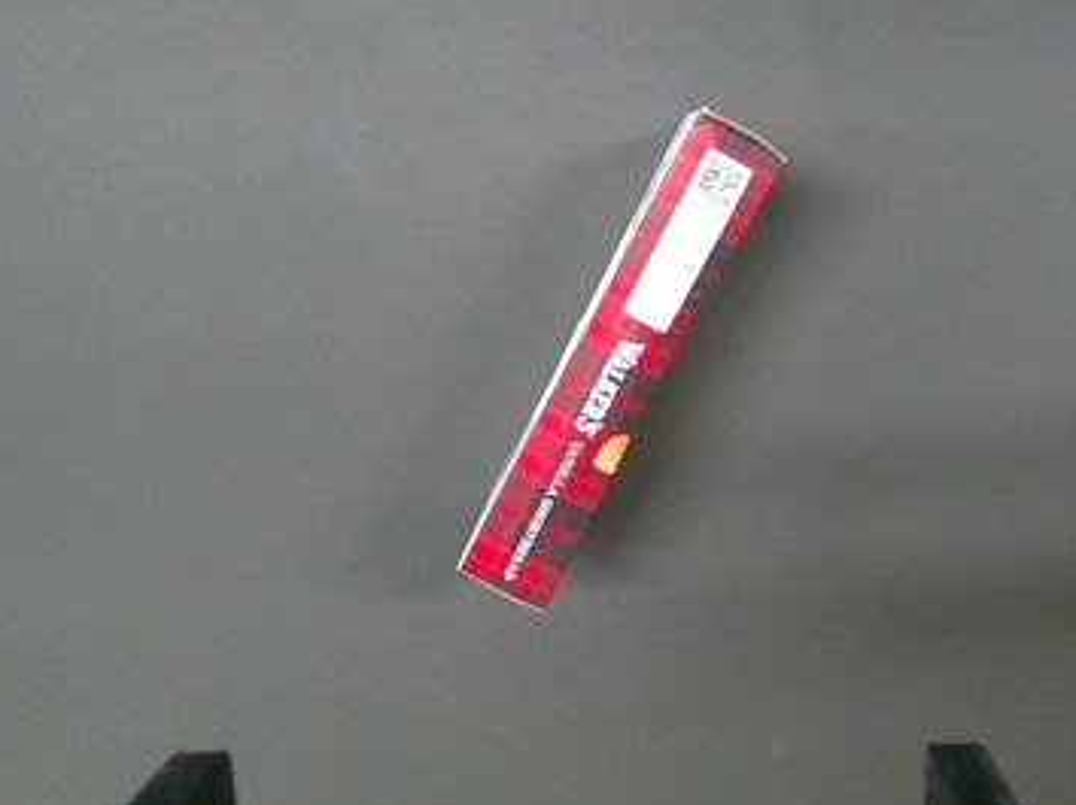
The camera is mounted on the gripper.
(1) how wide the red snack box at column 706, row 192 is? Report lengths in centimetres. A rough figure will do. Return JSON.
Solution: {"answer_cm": 4}
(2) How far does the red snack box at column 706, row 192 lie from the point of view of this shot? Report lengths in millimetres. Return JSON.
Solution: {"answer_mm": 456}
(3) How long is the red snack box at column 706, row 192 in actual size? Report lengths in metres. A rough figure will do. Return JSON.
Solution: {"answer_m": 0.21}
